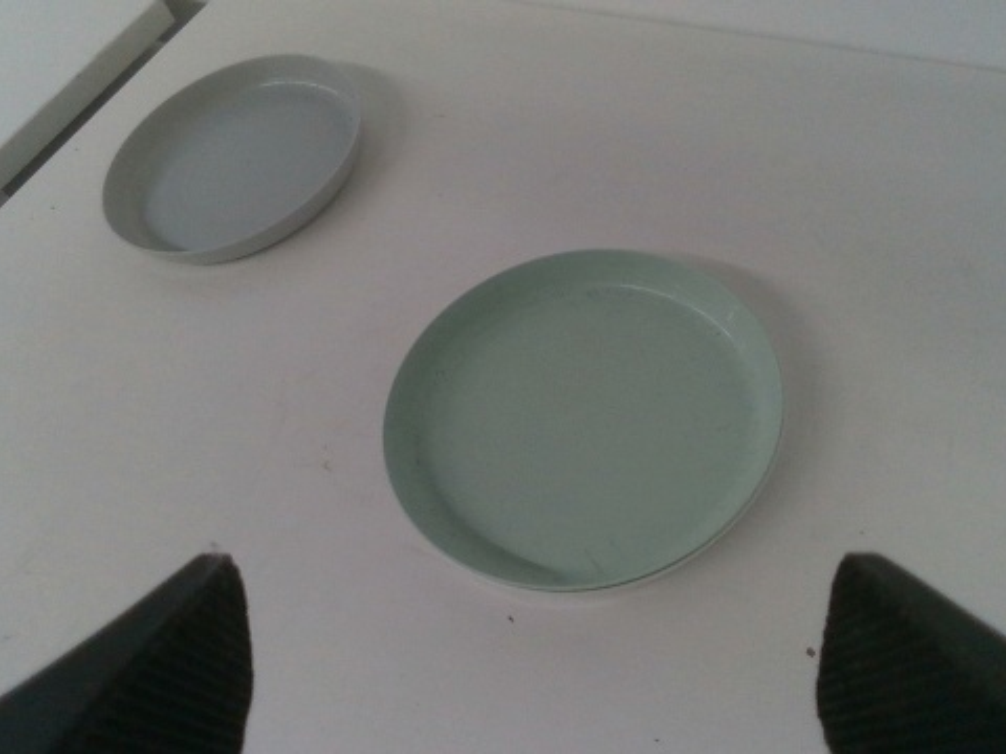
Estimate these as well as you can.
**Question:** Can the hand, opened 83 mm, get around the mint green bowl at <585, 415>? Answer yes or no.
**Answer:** no

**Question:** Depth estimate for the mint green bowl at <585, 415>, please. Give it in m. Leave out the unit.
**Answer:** 0.453

